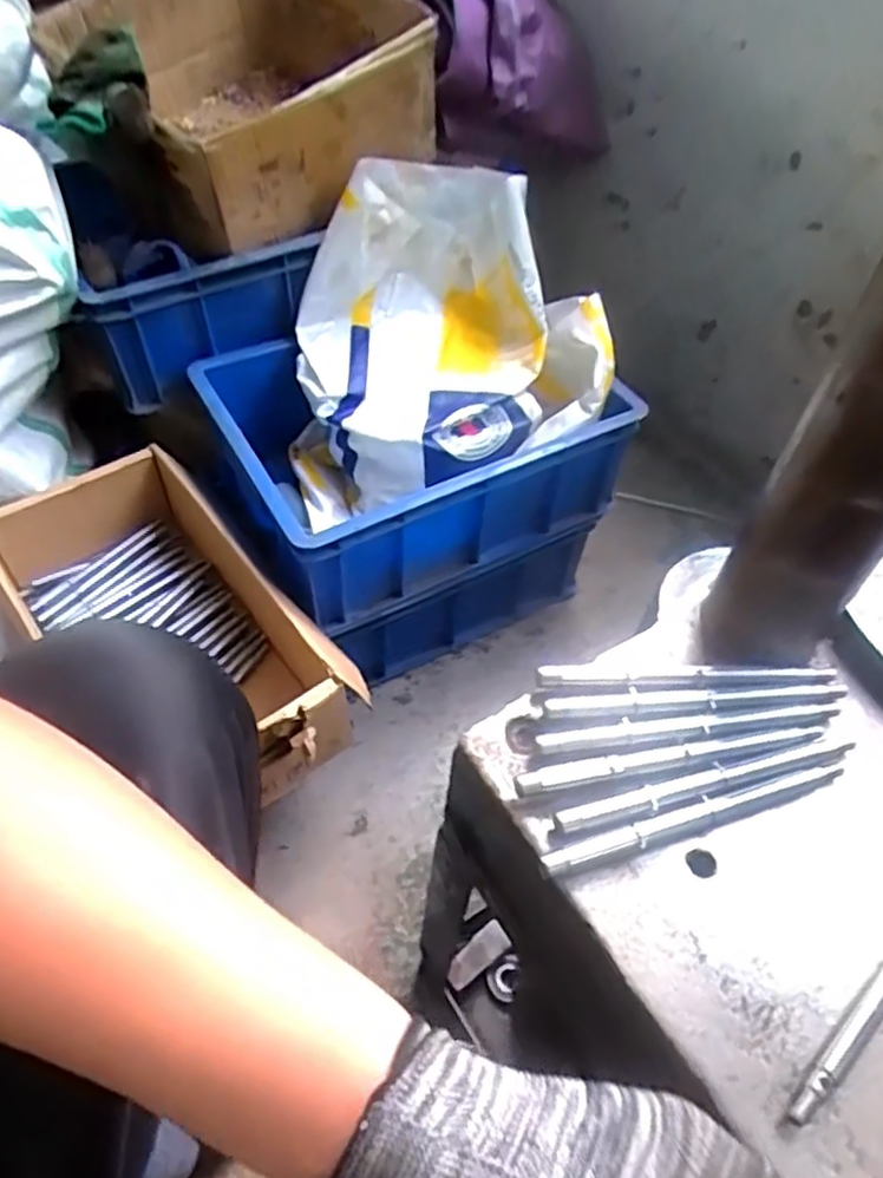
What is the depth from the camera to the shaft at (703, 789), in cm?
39.3
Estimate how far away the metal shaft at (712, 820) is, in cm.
38.4
